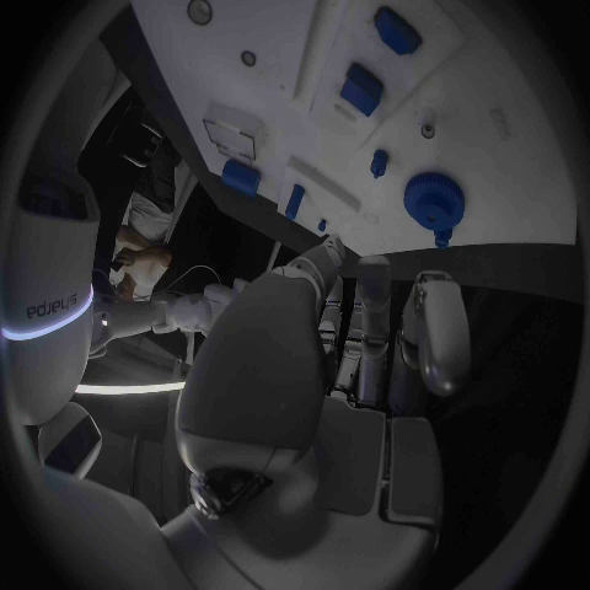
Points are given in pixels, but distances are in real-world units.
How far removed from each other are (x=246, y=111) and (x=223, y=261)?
4.382 ft

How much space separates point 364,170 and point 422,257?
0.562 feet

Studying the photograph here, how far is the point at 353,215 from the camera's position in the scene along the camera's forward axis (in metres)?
0.22

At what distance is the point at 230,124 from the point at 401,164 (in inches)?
6.77

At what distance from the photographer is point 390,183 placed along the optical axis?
0.476 ft

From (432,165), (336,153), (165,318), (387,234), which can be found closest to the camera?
(432,165)

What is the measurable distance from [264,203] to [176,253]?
4.475ft

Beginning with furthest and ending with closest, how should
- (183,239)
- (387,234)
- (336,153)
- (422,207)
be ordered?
(183,239) → (387,234) → (336,153) → (422,207)

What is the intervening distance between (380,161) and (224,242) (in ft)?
4.64

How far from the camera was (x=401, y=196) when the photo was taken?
151 millimetres

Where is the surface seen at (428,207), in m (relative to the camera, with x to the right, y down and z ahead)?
(0.117, -0.063, 0.116)

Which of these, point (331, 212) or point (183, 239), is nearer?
point (331, 212)

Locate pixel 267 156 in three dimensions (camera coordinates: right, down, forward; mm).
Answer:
(-41, -151, 198)

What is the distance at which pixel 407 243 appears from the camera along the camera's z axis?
22.6 cm

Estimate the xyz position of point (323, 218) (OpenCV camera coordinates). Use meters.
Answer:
(0.044, -0.104, 0.269)

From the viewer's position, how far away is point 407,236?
20.9cm

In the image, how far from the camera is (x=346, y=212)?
219 millimetres

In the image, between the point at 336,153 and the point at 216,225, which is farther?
the point at 216,225

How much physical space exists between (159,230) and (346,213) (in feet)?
4.17

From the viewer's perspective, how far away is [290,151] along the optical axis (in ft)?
0.57

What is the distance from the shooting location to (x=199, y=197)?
1272 mm

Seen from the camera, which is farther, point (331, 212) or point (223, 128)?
point (331, 212)

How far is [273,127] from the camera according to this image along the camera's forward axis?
0.474 feet
